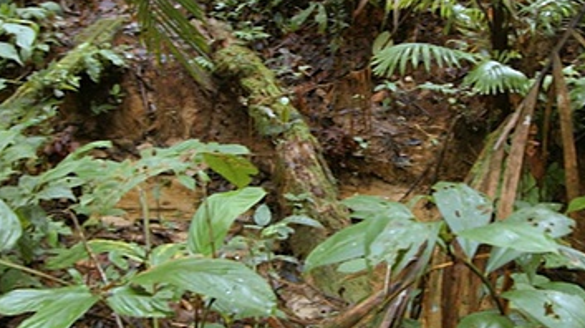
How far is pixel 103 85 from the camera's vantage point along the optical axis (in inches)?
150

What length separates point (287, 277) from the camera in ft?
8.57

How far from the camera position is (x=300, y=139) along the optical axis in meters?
3.26

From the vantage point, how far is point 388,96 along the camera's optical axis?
12.9 feet

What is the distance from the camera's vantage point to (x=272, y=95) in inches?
139

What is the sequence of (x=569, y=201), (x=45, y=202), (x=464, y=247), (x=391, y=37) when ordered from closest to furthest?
1. (x=464, y=247)
2. (x=569, y=201)
3. (x=45, y=202)
4. (x=391, y=37)

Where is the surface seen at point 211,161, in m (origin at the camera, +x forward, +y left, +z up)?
(1.66, 0.19, 0.01)

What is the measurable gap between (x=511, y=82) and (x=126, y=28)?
246 centimetres

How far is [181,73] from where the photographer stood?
3.96 meters

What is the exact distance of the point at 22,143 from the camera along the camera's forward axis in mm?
2220

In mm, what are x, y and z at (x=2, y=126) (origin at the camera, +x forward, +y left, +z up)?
(2504, 1011, 134)

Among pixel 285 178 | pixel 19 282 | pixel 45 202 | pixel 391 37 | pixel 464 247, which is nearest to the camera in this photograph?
pixel 464 247

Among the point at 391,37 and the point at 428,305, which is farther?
the point at 391,37

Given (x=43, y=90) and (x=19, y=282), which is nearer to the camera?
(x=19, y=282)

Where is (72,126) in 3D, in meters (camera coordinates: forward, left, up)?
(3.71, 1.15, 0.20)

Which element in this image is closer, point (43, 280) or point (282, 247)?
point (43, 280)

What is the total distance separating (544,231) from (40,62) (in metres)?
3.24

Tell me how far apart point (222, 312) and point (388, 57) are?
1661 millimetres

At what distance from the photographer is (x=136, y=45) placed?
4061mm

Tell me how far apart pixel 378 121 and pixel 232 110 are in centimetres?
83

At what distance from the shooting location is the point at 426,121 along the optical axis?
12.5 feet

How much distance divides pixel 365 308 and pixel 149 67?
2903mm

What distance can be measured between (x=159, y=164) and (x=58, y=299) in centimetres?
57
